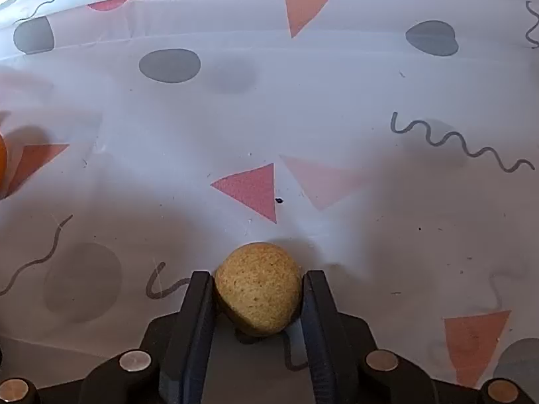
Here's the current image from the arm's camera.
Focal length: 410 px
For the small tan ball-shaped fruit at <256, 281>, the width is 0.024 m.
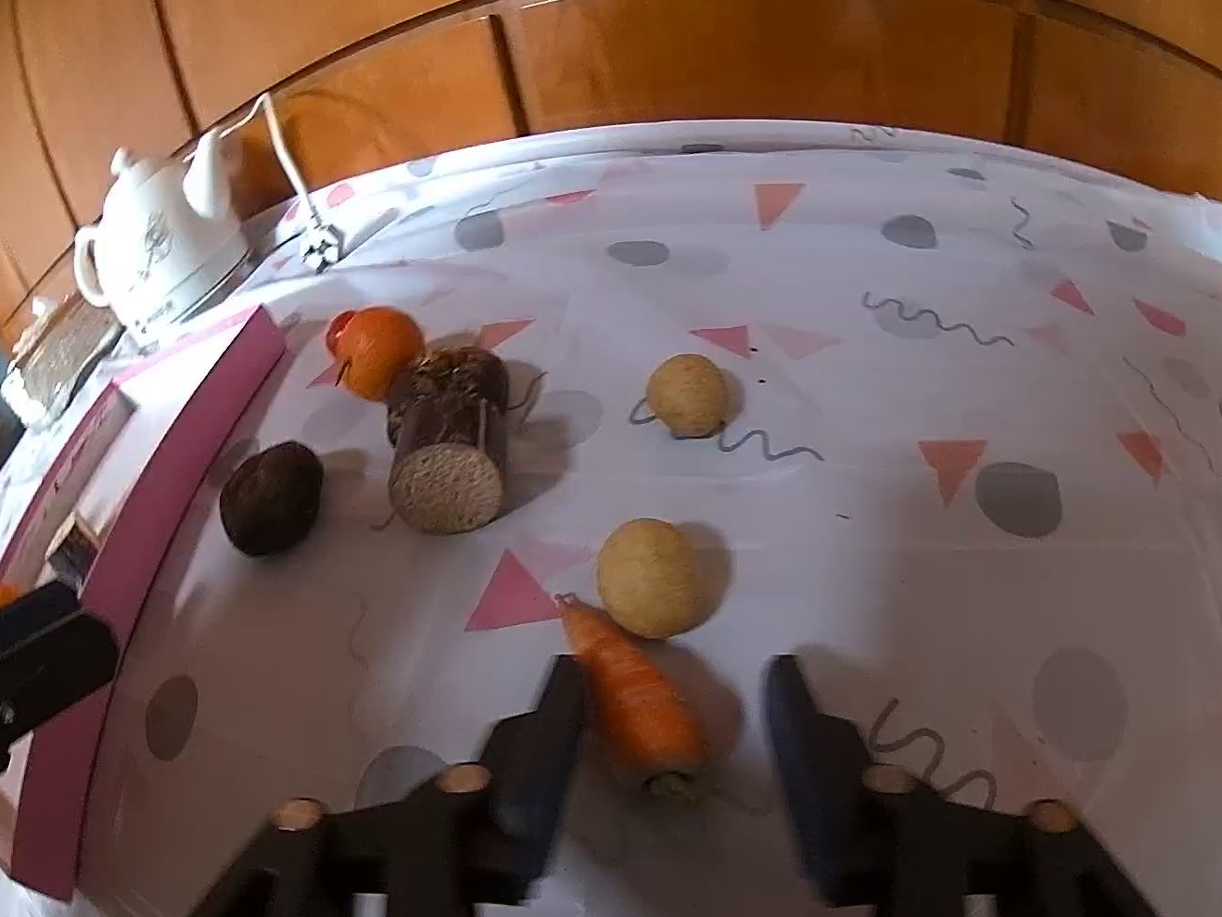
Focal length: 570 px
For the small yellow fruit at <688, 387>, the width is 0.026 m.
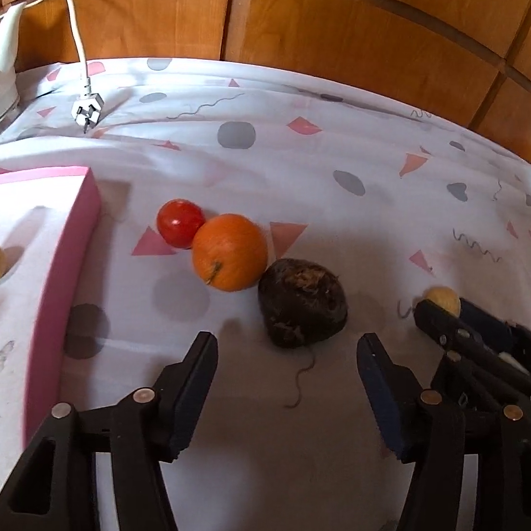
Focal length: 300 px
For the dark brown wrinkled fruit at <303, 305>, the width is 0.043 m.
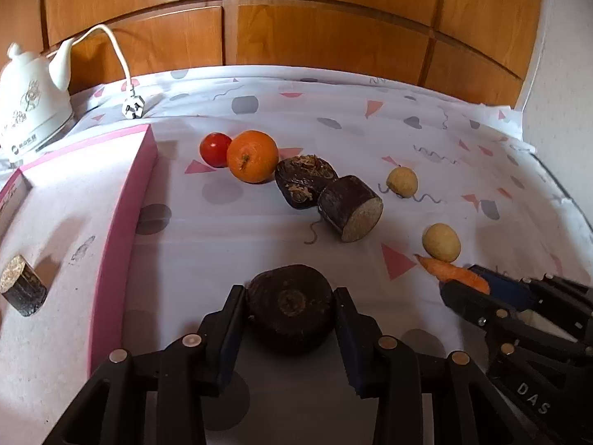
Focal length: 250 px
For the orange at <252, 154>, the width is 0.038 m.
